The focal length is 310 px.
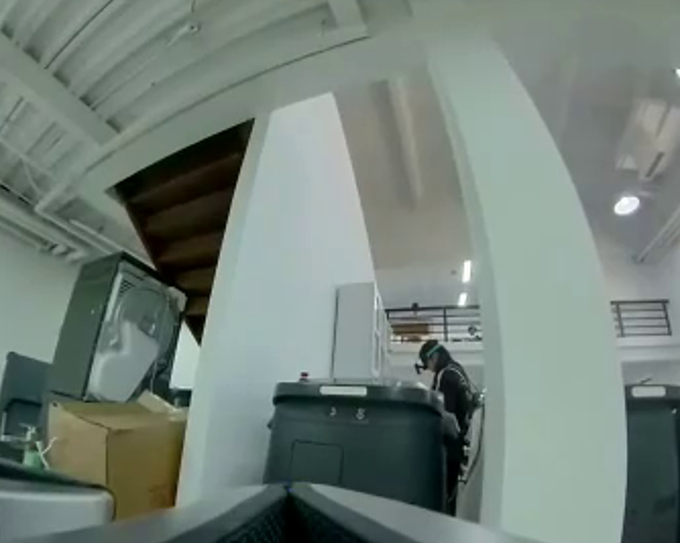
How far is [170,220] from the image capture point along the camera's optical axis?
83.03 inches

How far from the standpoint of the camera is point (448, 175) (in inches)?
212.46

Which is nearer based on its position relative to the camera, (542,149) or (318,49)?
(542,149)

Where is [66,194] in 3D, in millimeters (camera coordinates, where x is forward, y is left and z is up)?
(1837, 2042, 702)

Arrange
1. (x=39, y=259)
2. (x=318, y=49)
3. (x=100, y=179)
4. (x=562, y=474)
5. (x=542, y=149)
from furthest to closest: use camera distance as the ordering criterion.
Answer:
(x=39, y=259) > (x=100, y=179) > (x=318, y=49) > (x=542, y=149) > (x=562, y=474)

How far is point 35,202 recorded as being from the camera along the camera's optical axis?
1.999 meters

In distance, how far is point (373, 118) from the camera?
4570 mm

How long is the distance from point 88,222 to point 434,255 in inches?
210.50

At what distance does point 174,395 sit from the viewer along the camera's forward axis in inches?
62.78

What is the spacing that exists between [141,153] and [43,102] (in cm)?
68.0

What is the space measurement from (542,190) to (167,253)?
2.413 meters

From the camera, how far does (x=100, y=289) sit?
54.75 inches

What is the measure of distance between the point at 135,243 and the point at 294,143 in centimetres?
178.2

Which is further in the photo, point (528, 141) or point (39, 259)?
point (39, 259)

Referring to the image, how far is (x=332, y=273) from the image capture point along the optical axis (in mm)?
2130

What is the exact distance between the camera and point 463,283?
6.096 m

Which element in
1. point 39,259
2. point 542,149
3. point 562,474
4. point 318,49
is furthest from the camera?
point 39,259

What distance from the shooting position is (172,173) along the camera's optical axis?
1.935 m

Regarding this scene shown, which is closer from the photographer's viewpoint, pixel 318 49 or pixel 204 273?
pixel 318 49

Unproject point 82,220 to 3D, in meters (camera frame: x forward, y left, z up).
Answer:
(2.246, 2.280, 0.569)

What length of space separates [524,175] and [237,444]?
1118 mm

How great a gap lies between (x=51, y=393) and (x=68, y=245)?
66.51 inches

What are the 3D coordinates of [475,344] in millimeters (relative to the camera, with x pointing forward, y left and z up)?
(5297, -2450, -1234)
